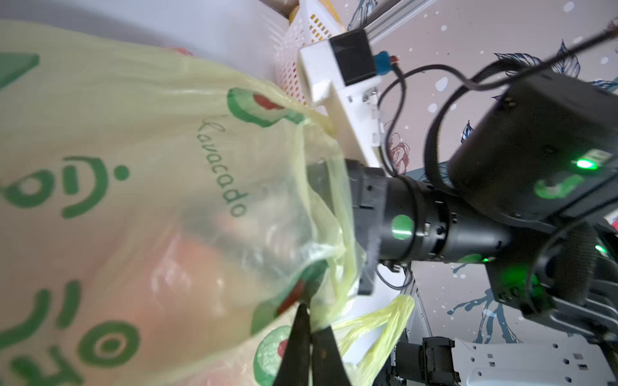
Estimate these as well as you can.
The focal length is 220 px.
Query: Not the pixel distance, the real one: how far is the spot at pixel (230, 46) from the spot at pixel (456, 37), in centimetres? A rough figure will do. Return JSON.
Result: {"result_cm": 60}
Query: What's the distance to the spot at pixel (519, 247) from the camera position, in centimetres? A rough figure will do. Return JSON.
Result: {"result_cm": 14}
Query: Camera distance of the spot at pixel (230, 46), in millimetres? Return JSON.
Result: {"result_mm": 327}
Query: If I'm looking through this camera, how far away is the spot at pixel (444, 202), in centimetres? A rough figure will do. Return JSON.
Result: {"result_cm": 14}
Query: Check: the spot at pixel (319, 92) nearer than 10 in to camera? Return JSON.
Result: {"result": true}
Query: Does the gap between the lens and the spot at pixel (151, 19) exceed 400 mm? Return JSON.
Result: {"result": false}
